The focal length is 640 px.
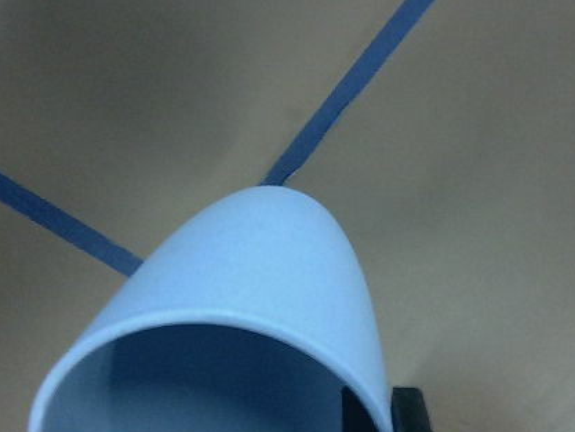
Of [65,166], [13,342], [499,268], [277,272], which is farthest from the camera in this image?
[499,268]

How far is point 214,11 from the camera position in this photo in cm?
24.6

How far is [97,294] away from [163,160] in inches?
2.54

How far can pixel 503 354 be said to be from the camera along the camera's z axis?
0.320m

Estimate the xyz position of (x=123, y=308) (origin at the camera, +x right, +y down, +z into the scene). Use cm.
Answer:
(-3.4, 1.9, 13.8)

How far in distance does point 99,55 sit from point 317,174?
9.8cm

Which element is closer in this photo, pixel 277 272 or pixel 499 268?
pixel 277 272

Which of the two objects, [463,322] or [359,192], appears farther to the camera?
[463,322]

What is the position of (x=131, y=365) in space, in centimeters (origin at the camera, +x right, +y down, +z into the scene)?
(-4.6, 4.4, 19.5)

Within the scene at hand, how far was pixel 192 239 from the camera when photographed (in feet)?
0.565

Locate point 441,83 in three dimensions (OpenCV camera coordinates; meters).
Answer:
(0.066, -0.057, 0.269)

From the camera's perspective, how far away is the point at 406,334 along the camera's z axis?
0.307 m

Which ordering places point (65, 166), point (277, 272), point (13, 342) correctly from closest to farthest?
point (277, 272) → point (65, 166) → point (13, 342)

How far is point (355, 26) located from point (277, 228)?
0.373 feet

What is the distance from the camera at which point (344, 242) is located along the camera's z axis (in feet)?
0.740

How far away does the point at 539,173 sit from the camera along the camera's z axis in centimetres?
29.0

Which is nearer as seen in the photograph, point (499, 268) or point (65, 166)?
point (65, 166)

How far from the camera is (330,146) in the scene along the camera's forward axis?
0.271 m

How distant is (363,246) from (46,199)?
134mm

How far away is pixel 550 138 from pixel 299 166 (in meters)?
0.117

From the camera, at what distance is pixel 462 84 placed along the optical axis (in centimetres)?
27.0

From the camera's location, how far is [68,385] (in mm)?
155

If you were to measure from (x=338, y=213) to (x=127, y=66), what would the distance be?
0.106 meters
